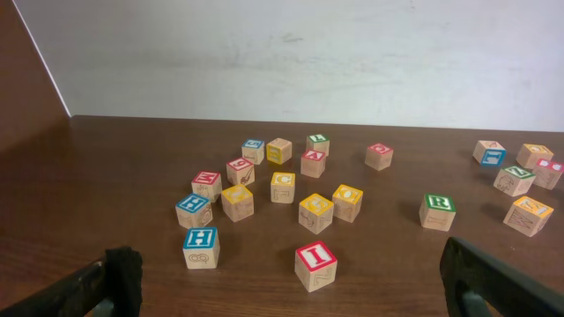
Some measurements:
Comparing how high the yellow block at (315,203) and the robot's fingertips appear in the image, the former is higher.
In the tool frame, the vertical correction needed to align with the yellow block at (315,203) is 5.0 inches down.
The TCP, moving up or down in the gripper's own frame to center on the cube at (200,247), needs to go 5.2 inches down.
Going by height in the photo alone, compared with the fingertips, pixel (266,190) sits higher.
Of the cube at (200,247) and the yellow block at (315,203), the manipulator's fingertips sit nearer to the cube.
